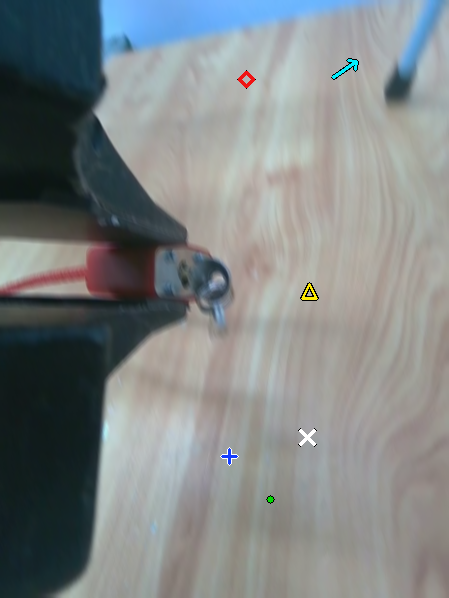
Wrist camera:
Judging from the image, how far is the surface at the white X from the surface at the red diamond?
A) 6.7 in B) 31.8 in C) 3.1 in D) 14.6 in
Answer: D
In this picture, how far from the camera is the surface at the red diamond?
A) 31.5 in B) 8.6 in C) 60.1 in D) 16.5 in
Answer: D
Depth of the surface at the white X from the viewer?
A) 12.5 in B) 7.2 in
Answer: B
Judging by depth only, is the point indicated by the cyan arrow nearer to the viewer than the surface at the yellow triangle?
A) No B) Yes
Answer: A
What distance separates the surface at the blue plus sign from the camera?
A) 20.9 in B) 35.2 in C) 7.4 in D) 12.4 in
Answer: C
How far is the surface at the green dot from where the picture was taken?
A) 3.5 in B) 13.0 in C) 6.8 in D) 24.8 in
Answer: C
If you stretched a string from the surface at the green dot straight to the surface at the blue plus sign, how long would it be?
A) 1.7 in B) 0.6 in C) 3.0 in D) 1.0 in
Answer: D
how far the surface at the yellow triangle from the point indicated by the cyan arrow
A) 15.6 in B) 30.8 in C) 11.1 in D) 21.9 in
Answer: C
